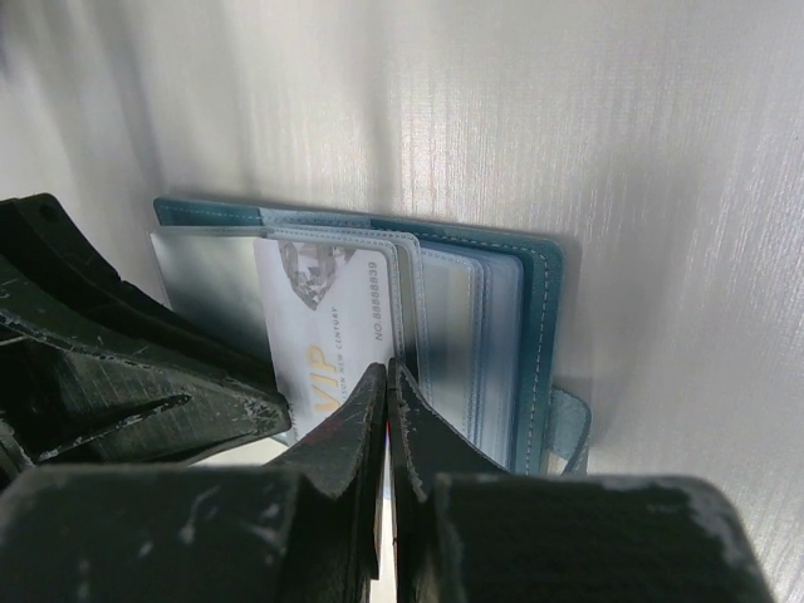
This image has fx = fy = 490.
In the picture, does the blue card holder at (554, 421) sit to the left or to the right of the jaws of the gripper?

Right.

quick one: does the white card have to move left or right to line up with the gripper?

Right.

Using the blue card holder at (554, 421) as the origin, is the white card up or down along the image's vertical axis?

Up.

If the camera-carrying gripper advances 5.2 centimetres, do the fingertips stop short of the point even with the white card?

No.

